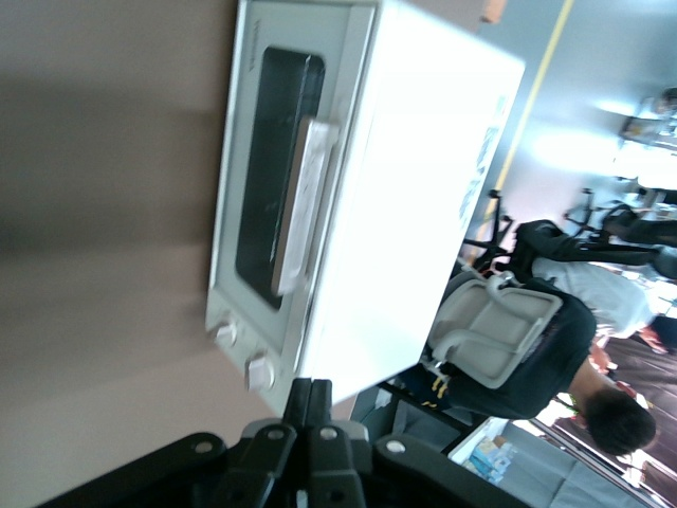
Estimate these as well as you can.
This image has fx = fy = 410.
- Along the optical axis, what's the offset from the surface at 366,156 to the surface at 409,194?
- 5.4 cm
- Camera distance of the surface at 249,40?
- 36.7 cm
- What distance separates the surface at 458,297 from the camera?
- 176.1 cm
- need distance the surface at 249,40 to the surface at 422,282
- 28.6 cm
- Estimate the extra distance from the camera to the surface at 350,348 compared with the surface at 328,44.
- 10.3 cm
